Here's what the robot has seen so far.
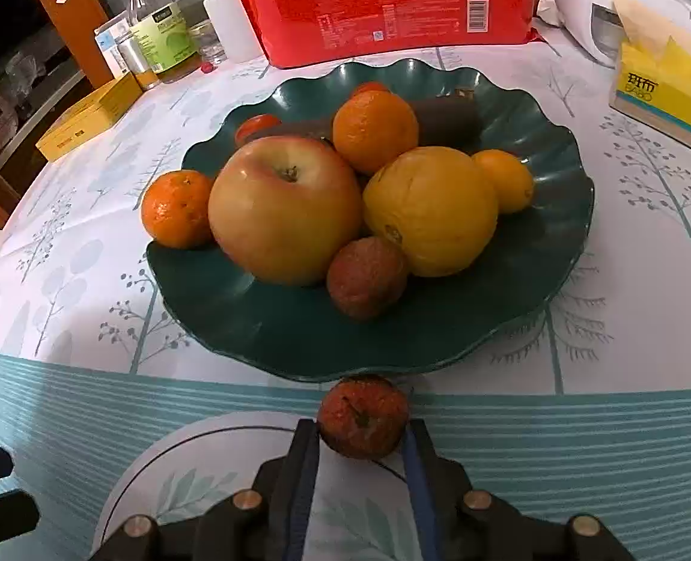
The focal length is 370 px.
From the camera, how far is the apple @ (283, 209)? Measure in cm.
Approximately 12.9 centimeters

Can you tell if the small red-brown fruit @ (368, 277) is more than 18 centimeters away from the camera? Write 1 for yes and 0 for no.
0

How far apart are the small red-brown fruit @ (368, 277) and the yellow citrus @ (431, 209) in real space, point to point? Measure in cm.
Approximately 3.4 centimeters

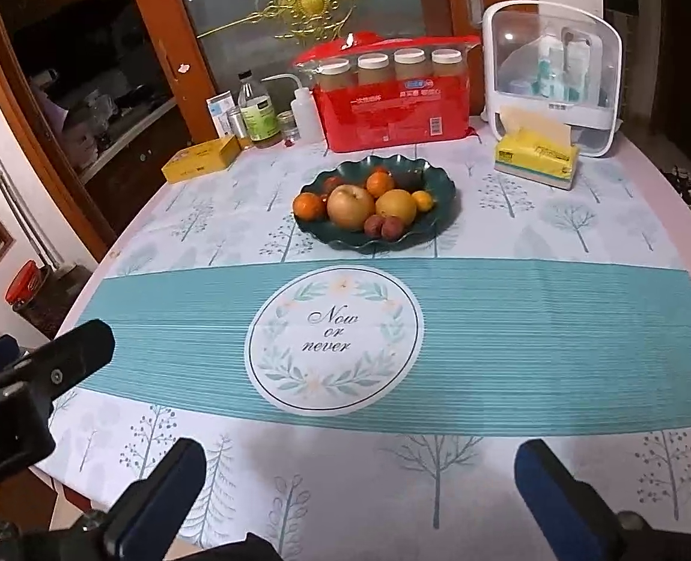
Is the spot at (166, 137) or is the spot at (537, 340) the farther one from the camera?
The spot at (166, 137)

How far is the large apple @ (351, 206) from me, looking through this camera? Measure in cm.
Approximately 47.5 centimeters

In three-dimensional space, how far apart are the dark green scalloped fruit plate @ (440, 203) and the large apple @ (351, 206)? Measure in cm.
Approximately 13.2 centimeters

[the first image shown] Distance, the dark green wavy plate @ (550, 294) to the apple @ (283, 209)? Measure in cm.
Approximately 10.2 centimeters

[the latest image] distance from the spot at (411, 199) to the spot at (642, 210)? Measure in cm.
Approximately 39.3 centimeters

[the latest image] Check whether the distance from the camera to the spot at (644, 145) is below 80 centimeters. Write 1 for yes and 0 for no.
0

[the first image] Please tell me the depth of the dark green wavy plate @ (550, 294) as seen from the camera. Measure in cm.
Approximately 12.1 centimeters

